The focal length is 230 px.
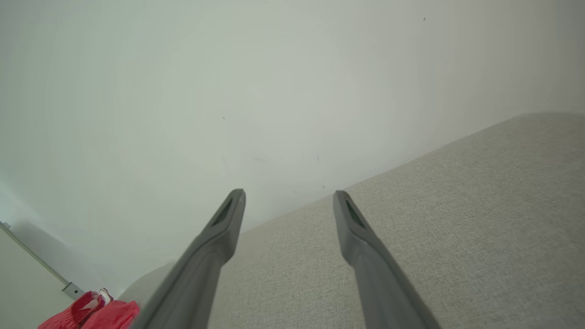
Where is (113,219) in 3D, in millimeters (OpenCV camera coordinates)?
(-705, 149, 871)

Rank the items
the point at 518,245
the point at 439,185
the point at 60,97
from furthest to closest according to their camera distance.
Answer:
the point at 60,97 > the point at 439,185 > the point at 518,245

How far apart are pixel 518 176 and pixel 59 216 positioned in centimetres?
140.6

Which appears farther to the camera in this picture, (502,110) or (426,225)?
(502,110)

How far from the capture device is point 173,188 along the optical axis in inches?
30.42

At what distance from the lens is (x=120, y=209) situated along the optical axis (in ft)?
2.770

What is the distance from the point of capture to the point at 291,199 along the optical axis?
741 millimetres

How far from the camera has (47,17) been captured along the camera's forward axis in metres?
0.565

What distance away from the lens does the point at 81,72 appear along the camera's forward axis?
630 mm

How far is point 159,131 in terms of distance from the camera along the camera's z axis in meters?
0.687

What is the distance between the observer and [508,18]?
1.522ft

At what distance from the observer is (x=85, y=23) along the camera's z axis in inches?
22.43

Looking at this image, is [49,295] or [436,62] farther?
[49,295]

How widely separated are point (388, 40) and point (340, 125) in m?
0.224

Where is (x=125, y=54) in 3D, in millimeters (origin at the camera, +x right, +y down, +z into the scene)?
(-456, -351, 598)

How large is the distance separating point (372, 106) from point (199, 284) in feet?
2.020

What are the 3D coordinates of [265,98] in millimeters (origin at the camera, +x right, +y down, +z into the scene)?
(-70, -228, 608)

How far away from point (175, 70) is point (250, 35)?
229mm

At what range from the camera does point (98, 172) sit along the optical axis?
778 mm

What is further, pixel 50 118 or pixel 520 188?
pixel 50 118

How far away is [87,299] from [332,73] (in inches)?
28.90

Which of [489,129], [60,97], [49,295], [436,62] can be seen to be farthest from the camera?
[49,295]

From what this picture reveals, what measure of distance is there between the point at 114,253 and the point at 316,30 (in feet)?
3.806
